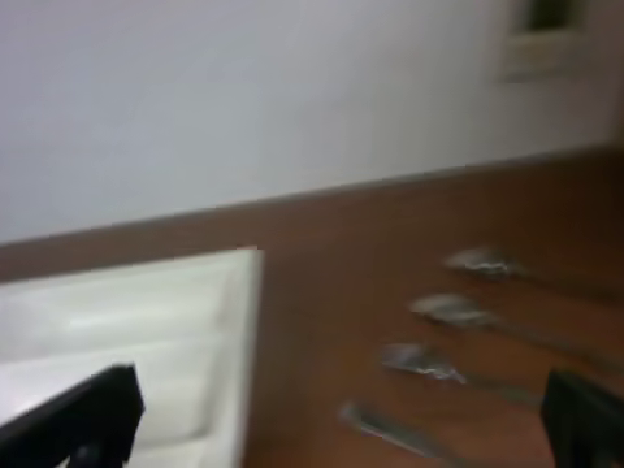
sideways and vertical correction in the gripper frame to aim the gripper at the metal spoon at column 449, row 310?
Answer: right 111 millimetres, down 176 millimetres
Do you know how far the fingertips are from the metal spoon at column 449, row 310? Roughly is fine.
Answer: 350 millimetres
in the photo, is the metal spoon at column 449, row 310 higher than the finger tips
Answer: yes
